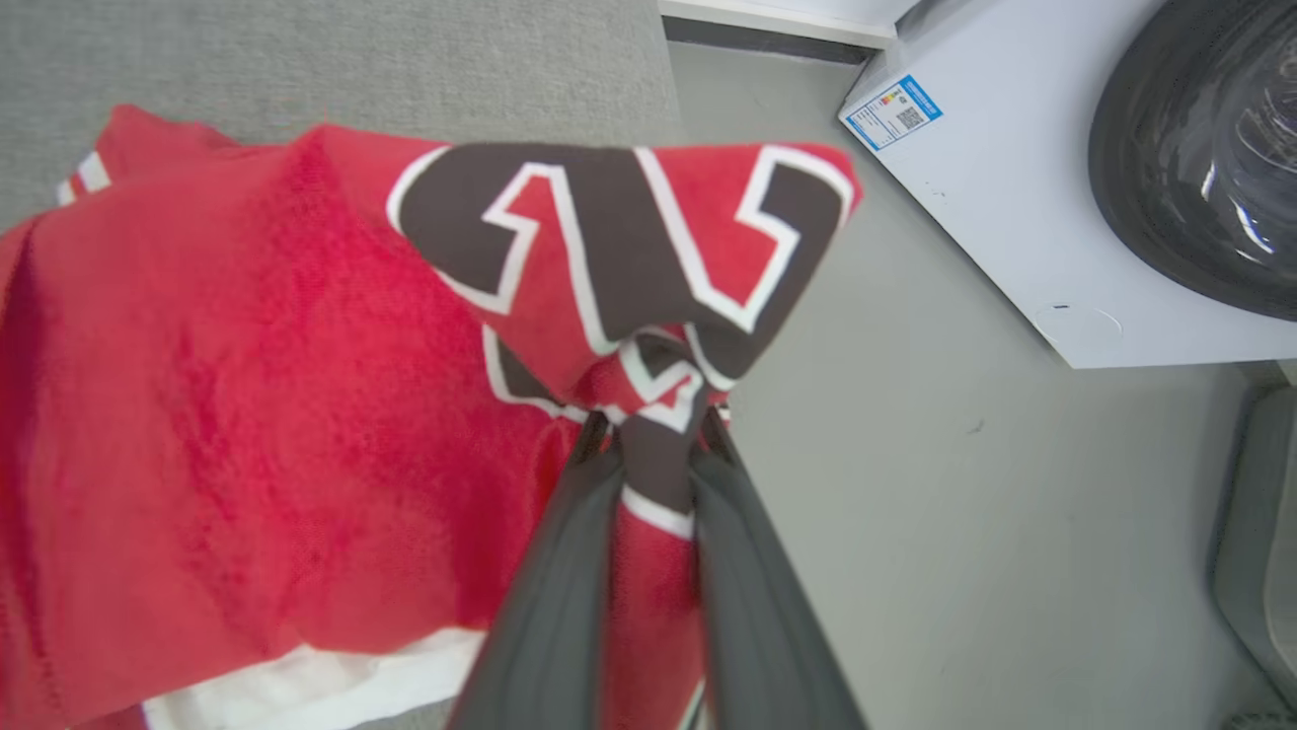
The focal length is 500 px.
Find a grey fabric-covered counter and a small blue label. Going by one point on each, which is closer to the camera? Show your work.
Grey fabric-covered counter: at (356, 50), depth ≈ 16.8 cm
Small blue label: at (893, 113), depth ≈ 71.8 cm
Depths: 16.8 < 71.8
Closer: grey fabric-covered counter
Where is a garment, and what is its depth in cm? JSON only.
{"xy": [252, 405], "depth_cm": 13.0}
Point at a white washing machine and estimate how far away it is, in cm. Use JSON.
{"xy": [1013, 204], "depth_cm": 72.8}
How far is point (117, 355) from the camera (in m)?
0.119
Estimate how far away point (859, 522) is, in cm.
72.7
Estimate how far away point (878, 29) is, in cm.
69.2
